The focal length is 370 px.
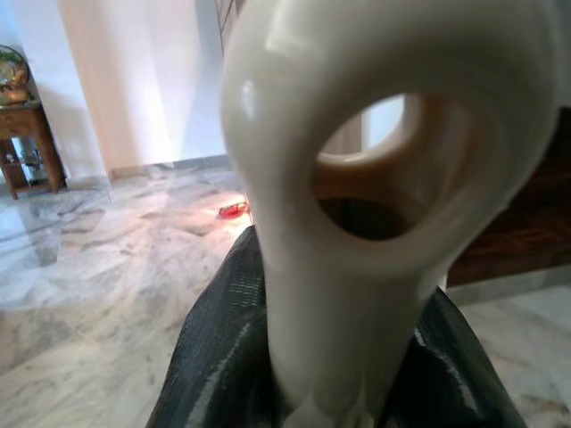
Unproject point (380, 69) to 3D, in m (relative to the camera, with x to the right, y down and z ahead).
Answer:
(0.012, -0.019, 0.049)

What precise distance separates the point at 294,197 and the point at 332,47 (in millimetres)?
23

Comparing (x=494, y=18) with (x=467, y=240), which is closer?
(x=494, y=18)

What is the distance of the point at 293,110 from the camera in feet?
0.170

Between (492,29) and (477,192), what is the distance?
2.8cm

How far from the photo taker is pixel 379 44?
0.047 m

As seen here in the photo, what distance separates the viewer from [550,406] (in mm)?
888

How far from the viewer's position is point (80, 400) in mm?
999

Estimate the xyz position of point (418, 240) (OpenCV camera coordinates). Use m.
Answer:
(0.024, 0.005, 0.066)

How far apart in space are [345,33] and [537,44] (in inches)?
0.94

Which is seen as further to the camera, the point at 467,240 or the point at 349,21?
the point at 467,240

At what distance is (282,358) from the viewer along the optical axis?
0.193 ft

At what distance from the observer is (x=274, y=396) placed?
61 millimetres

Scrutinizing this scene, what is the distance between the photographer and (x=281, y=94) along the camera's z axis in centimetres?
5.2

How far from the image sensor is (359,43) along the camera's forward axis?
0.047 m

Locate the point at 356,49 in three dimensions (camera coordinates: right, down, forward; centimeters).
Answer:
(0.9, -2.1, 4.8)

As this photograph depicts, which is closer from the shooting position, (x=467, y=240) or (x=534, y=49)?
(x=534, y=49)

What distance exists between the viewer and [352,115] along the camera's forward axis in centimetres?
5.7

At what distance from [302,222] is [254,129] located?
0.017m
